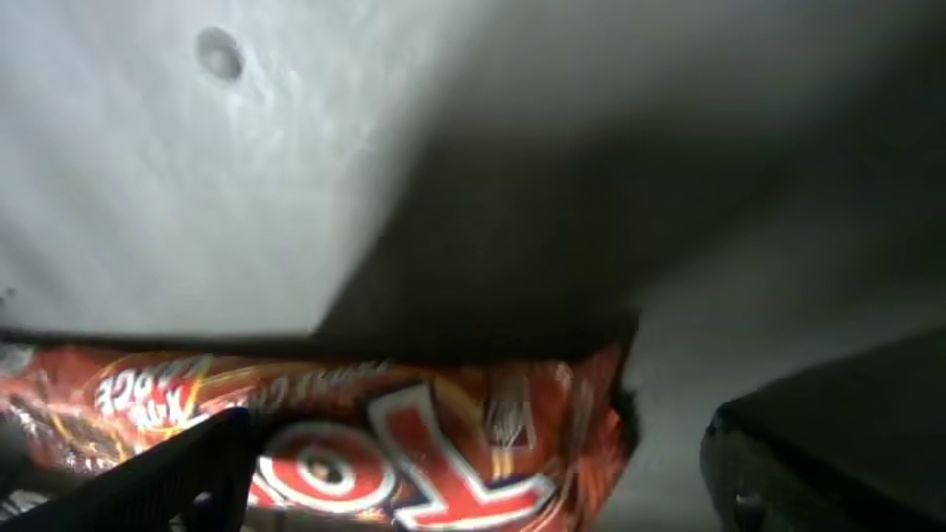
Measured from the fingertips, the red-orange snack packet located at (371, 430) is 2.0 centimeters away.
